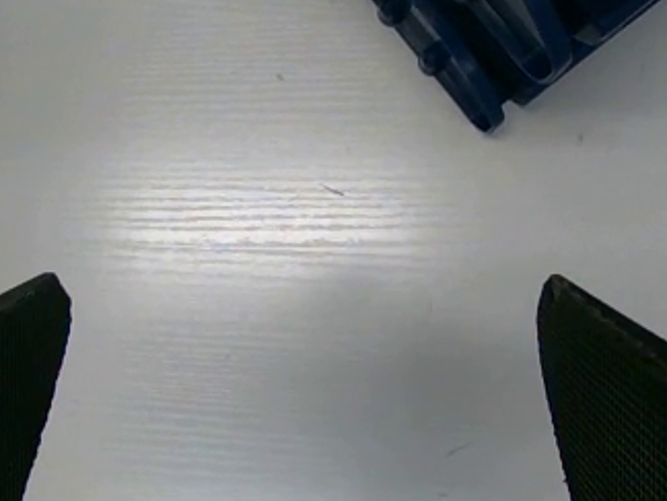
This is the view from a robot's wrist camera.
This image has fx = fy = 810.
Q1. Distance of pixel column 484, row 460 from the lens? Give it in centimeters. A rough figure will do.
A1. 37 centimeters

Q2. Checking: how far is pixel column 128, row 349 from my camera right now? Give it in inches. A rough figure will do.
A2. 15 inches

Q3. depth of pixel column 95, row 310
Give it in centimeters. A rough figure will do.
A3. 37 centimeters

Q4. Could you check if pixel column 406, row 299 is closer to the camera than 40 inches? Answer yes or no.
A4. Yes

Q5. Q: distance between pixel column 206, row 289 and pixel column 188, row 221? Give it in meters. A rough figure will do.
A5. 0.03 meters

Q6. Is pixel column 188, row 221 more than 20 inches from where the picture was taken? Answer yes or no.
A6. No

